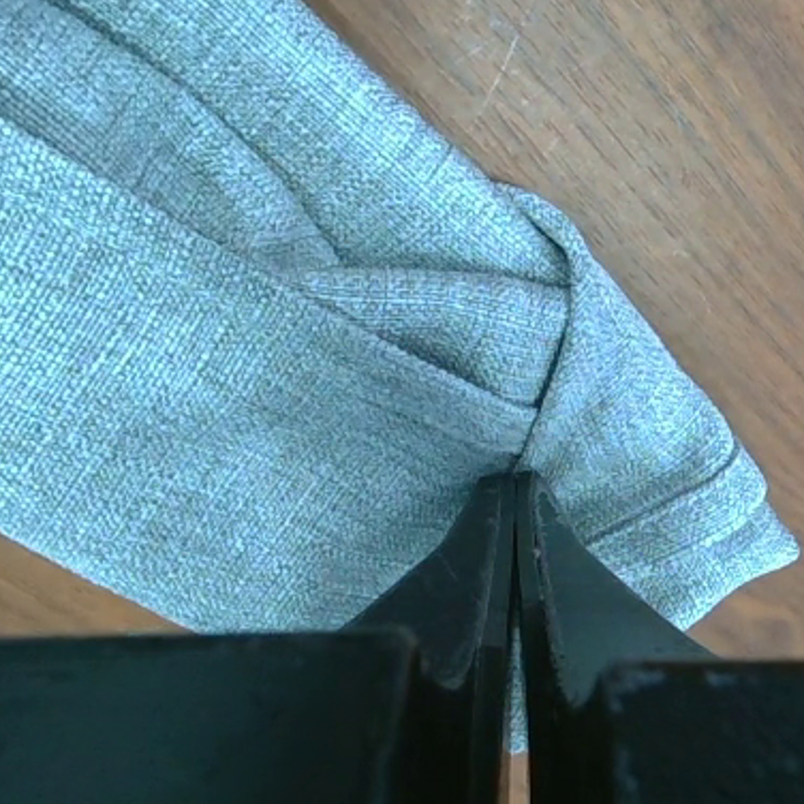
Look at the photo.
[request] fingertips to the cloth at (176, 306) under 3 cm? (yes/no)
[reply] no
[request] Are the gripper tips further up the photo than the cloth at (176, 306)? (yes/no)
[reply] no
